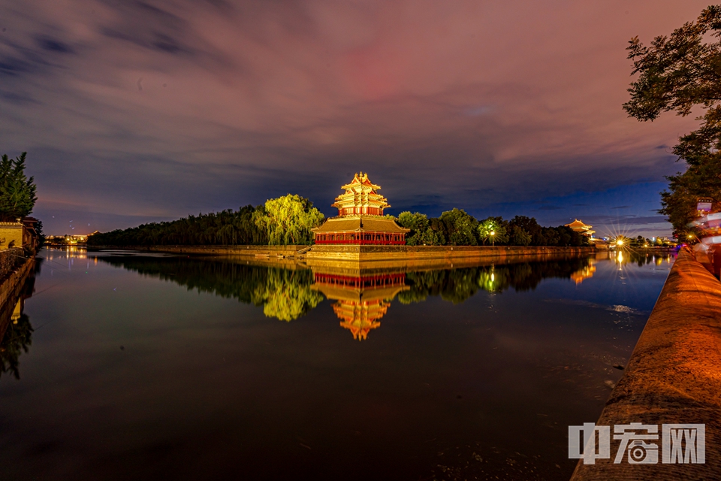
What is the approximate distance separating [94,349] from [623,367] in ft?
45.4

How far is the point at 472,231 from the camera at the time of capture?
60.8 meters

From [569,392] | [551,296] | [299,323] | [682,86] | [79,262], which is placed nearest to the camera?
[569,392]

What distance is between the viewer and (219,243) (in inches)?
2670

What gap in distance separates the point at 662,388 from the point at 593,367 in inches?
152

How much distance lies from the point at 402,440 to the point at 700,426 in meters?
3.56

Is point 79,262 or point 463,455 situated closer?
point 463,455

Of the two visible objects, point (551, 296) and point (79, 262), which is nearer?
point (551, 296)

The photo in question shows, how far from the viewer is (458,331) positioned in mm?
11891

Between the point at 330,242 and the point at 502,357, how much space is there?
40064 mm

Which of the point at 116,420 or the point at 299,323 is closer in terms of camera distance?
the point at 116,420

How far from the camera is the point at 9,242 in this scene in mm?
30891

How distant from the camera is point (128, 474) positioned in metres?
4.56

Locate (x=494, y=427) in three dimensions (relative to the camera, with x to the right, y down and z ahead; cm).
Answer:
(221, 308, 569)

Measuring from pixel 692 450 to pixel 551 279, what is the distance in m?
28.1

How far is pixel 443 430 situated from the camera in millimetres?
5602

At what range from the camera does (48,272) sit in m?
30.2

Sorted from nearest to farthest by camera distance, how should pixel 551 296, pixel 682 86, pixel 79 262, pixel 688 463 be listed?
pixel 688 463, pixel 682 86, pixel 551 296, pixel 79 262

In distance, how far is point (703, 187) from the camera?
10070mm

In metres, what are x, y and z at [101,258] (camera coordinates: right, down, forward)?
(-39.59, 2.70, 52.84)

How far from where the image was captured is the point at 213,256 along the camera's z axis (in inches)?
2363

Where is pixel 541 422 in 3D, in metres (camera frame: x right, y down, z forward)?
(3.05, 3.07, 5.84)

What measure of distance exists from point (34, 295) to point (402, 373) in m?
20.6
